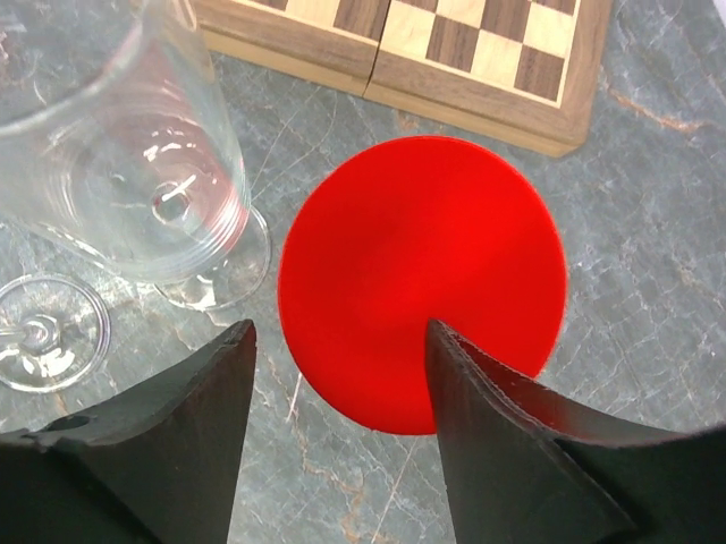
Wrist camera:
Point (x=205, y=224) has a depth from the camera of two hundred eighty-three millimetres.
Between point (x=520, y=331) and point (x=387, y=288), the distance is forty-five millimetres.
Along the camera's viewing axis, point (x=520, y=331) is one hundred sixty-two millimetres out.
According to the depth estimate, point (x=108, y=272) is two hundred seventy-six millimetres from the camera.
